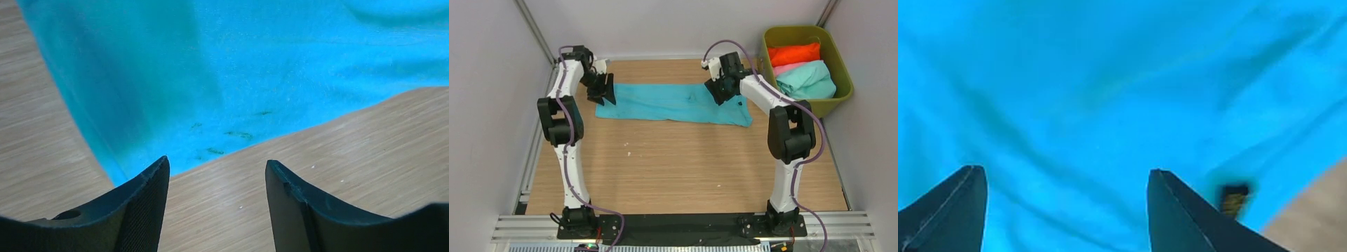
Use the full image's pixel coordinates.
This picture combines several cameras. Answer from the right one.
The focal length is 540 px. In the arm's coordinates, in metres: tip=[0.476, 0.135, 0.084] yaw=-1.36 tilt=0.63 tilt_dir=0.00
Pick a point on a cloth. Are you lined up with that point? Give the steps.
Cloth: pixel (1044, 6)
Where the gripper would land if lowered vertically: (1043, 123)
Offset right in the picture ≈ 0.000 m
Offset up in the picture ≈ 0.043 m
Picture right, in the arm's axes = (cos(yaw), sin(yaw)) = (cos(-1.36), sin(-1.36)) = (0.209, -0.978)
Picture up, in the arm's axes = (-sin(yaw), cos(yaw)) = (0.978, 0.209)
Move = offset right · picture right + offset up · picture up = 0.000 · (0.209, -0.978) + 0.043 · (0.978, 0.209) = (0.042, 0.009) m
New position = tip + move = (0.476, 0.135) + (0.042, 0.009) = (0.518, 0.144) m
Length of the move = √(0.042² + 0.009²) = 0.043 m
Lined up (within 0.02 m)? 0.043 ≥ 0.02, so no
